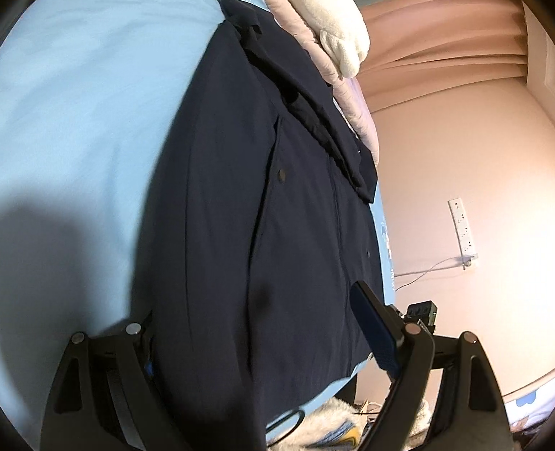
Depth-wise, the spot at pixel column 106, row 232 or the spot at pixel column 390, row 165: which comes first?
the spot at pixel column 106, row 232
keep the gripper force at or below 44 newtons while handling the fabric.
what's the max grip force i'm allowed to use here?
you can use up to 44 newtons.
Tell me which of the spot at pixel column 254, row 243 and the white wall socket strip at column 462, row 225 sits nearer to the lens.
the spot at pixel column 254, row 243
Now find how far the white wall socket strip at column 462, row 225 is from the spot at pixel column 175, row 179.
1404 mm
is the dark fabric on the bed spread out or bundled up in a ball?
mostly spread out
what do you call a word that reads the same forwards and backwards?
it's called a palindrome, like 'level'.
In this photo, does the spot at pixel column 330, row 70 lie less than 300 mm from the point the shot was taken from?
no
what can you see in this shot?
there's a dark piece of fabric on a light blue sheet, some pale and pink soft items at the top, a socket strip on the wall with a cable, and black gripper parts at the bottom.
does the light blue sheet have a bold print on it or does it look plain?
it looks plain, with no bold print on it.
